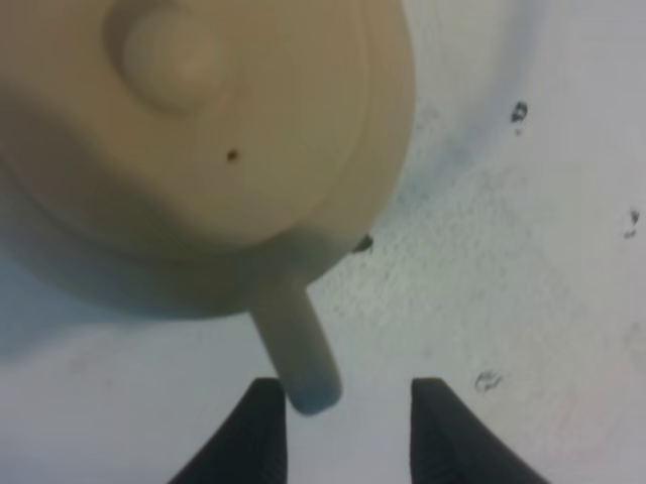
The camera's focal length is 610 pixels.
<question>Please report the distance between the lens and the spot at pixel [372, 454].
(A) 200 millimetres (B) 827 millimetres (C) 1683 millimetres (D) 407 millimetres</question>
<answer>(A) 200 millimetres</answer>
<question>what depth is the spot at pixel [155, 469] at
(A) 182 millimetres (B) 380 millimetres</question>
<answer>(A) 182 millimetres</answer>
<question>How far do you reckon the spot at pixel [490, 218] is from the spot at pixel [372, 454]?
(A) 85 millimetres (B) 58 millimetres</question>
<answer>(A) 85 millimetres</answer>
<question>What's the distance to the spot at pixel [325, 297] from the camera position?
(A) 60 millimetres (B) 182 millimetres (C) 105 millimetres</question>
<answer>(B) 182 millimetres</answer>
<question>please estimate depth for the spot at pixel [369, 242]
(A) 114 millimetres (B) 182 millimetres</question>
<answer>(B) 182 millimetres</answer>
